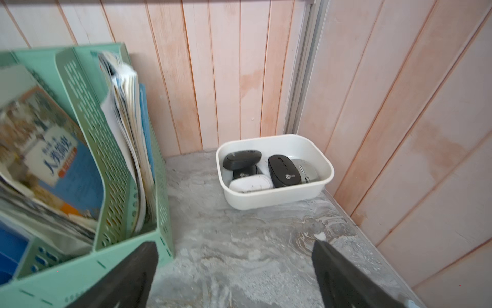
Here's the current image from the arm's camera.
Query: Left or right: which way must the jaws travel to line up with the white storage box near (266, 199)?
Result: right
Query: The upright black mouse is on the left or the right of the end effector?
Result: right
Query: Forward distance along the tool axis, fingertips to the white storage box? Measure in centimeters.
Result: 20.5 cm
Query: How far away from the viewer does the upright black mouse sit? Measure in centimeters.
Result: 37.8 cm
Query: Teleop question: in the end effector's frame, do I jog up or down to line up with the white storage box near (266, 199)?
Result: down
